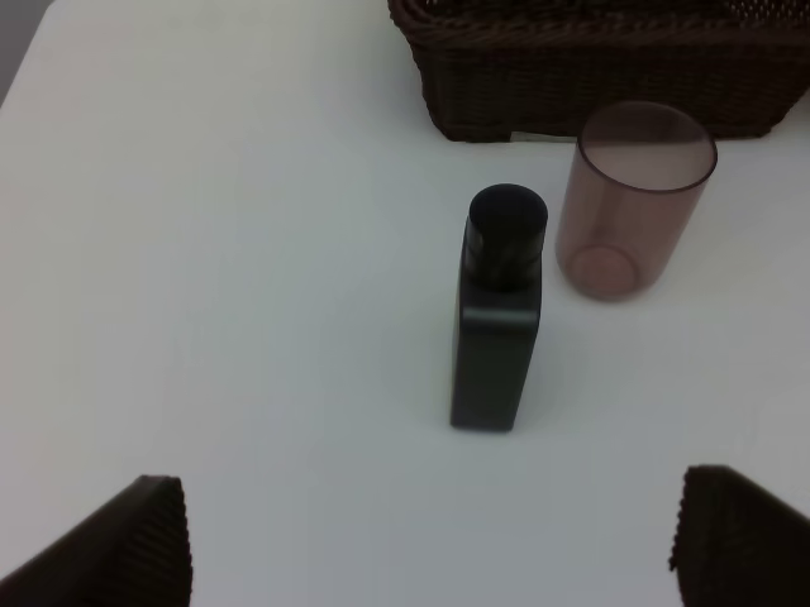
Are the gripper's fingertips right or left of the dark brown basket at (508, 66) from this viewpoint?
A. left B. right
A
is the mauve cup on the right or left of the robot hand in this shot?
A. right B. left
A
Quick one: left or right to back the gripper off from the dark pump bottle?
A. left B. right
A
Select down or up: on screen, which way is the dark pump bottle from the mauve cup?
A. up B. down
B
Relative to where the dark pump bottle is, is the dark brown basket at (508, 66) closer to the lens or farther from it?
A. farther B. closer
A
